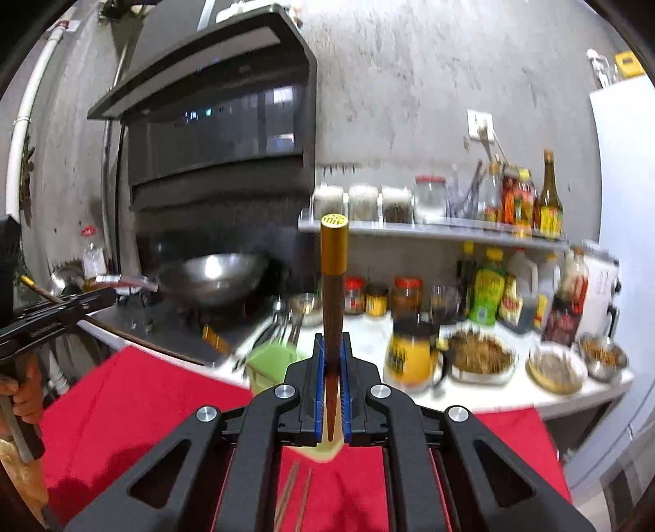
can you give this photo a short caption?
a gripper holding a wooden stick in a busy kitchen.
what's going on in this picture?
a black gripper holds a wooden stick upright over a red cloth in a kitchen, with a pan on the stove and jars and bottles along the counter and shelf.
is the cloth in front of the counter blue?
no, it's red
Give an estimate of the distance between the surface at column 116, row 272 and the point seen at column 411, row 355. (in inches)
About 58 inches
